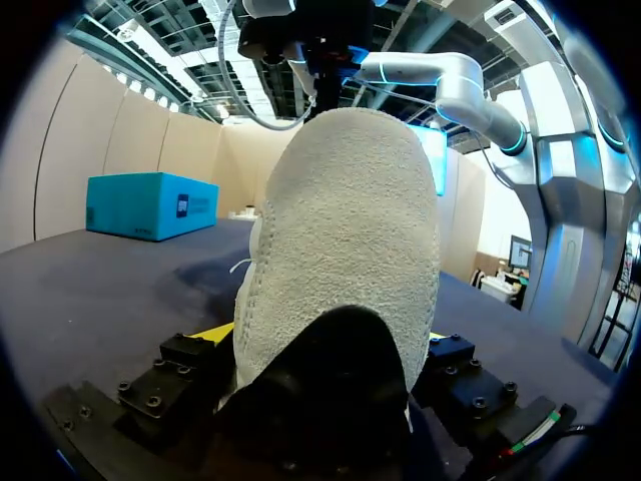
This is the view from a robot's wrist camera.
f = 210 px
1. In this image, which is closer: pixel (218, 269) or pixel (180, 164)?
It's pixel (218, 269).
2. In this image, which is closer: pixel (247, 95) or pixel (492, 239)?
It's pixel (492, 239).
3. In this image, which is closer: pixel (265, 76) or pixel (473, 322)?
It's pixel (473, 322).
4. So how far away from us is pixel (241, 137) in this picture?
The depth is 2.24 m.
